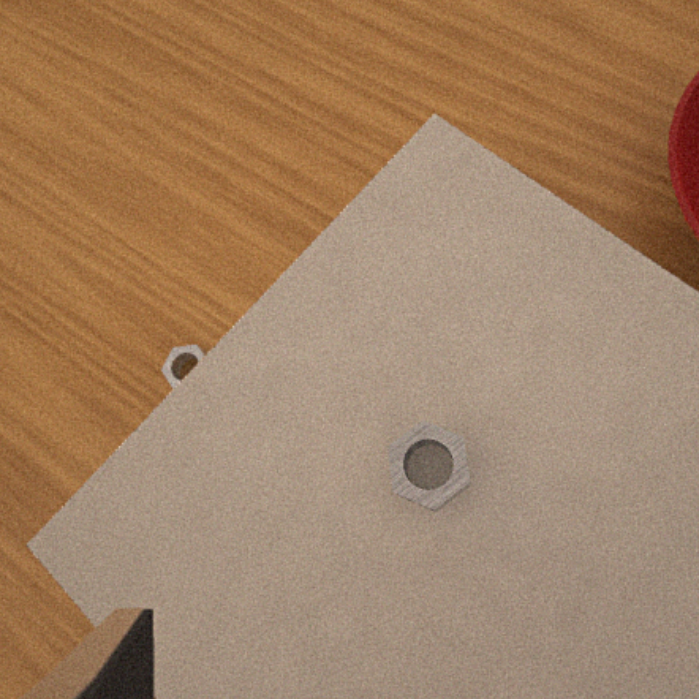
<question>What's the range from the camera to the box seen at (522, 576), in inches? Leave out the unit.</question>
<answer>9</answer>
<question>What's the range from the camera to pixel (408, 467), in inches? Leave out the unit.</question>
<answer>10</answer>
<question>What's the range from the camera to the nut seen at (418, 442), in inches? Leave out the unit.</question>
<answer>9</answer>
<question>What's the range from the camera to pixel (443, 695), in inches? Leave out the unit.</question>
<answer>9</answer>
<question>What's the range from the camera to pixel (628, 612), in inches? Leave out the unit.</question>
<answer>9</answer>
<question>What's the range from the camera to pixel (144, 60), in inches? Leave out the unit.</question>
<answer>15</answer>
